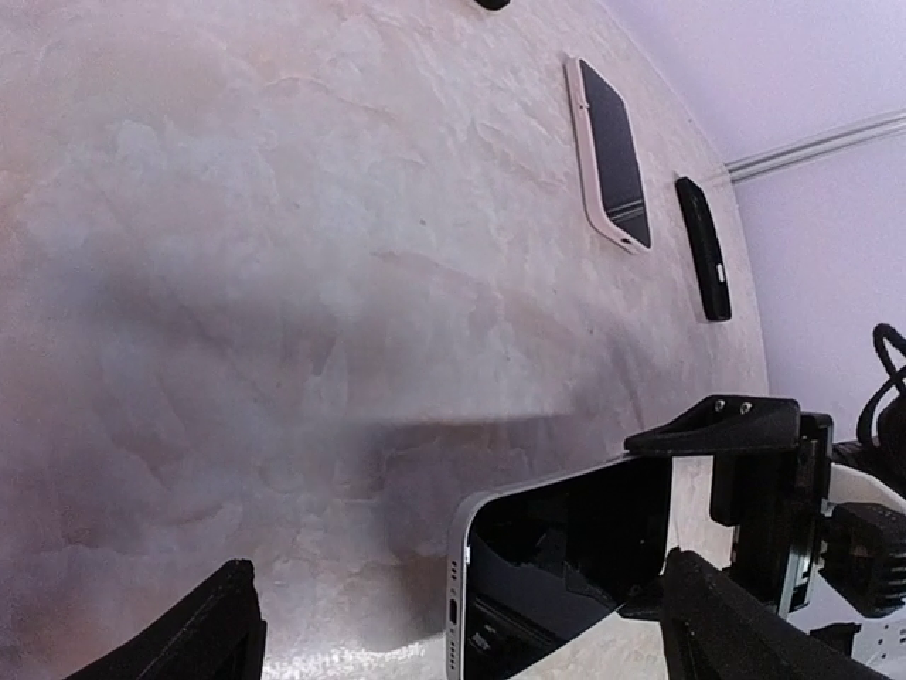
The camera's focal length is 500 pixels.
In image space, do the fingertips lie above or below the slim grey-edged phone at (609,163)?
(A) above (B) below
B
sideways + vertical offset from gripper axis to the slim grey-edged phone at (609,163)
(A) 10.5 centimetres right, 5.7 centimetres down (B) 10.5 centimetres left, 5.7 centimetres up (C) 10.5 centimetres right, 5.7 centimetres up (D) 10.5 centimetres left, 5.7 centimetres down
C
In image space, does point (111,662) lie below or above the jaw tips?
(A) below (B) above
A
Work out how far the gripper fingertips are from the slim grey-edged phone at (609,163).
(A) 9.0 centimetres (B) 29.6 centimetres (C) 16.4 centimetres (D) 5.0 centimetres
B
